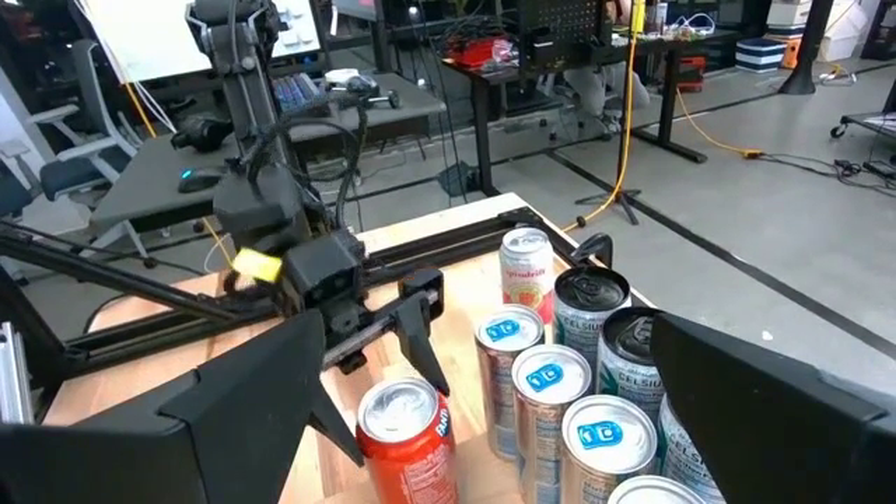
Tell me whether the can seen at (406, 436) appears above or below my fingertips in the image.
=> The can seen at (406, 436) appears below the fingertips in the image.
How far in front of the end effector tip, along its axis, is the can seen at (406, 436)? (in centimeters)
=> About 13 centimetres.
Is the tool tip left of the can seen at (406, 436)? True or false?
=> False.
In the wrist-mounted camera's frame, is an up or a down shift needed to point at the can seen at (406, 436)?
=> Looks like down.
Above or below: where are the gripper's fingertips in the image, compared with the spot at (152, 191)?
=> The gripper's fingertips appear below the spot at (152, 191) in the image.
